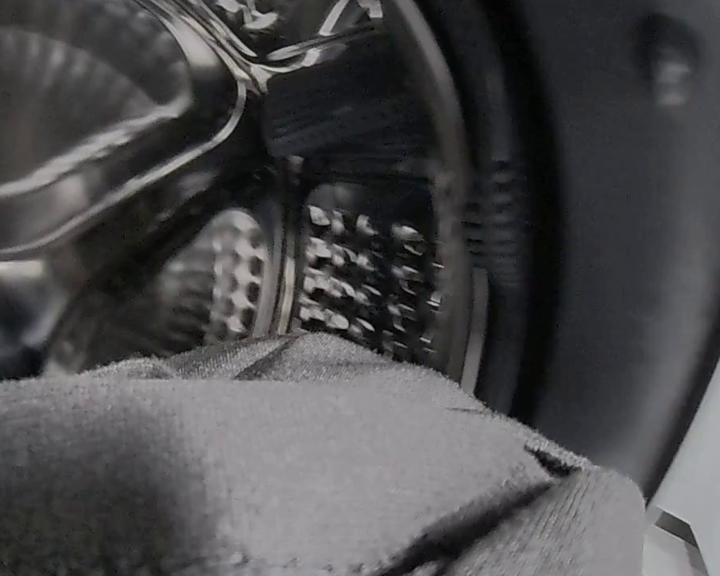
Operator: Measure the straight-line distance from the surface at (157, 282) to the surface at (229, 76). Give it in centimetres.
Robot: 16.8 centimetres
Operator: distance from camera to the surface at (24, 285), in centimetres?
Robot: 18.6 centimetres
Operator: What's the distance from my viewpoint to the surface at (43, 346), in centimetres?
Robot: 19.6 centimetres
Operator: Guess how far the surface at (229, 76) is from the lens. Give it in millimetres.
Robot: 291 millimetres
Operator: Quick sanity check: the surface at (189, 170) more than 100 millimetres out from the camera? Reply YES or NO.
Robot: YES
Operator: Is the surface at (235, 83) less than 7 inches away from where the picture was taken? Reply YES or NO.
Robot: NO
